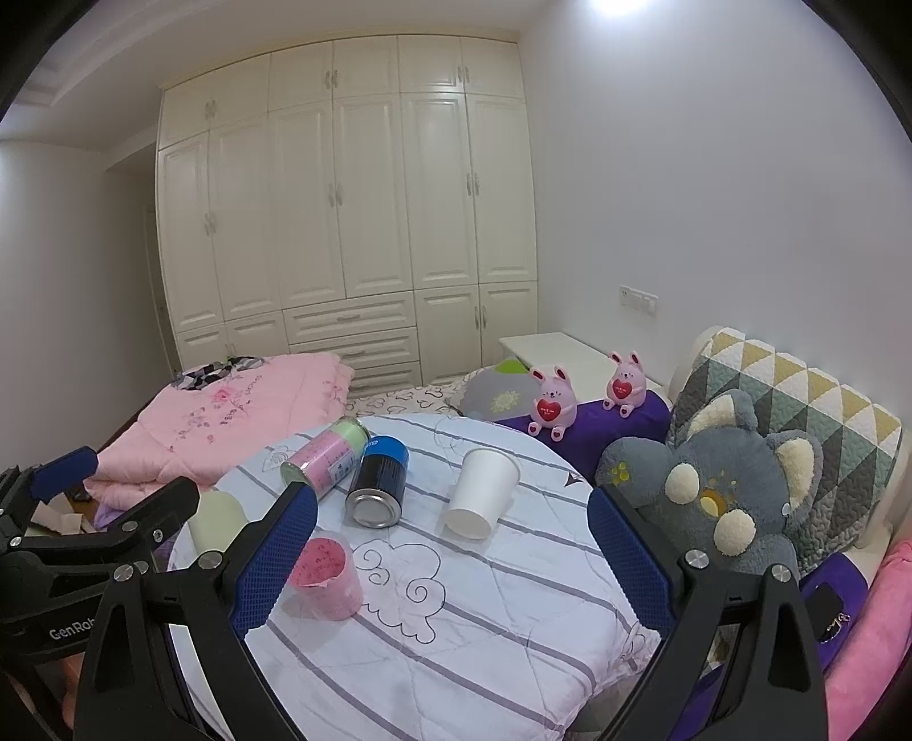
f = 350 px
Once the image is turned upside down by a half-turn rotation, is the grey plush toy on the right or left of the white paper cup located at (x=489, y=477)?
Left.
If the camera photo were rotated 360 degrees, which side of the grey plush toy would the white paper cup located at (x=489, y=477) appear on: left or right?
Left.
